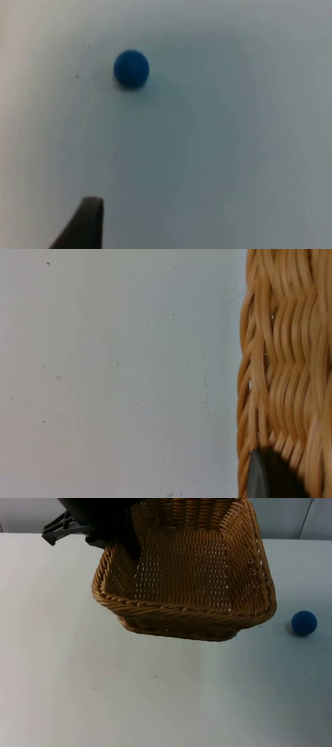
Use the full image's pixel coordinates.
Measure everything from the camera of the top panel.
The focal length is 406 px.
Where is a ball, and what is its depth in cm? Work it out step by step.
Pixel: (131, 69)
Edge pixels: (131, 49), (131, 91)
Span in pixels = 91 - 49 = 42 px
True span: about 4.8 cm
Distance from the camera = focal length * true span / span in pixels = 406 * 4.8 / 42 = 46.4 cm
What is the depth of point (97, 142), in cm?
43.6
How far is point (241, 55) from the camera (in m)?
0.477
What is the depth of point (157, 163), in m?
0.416
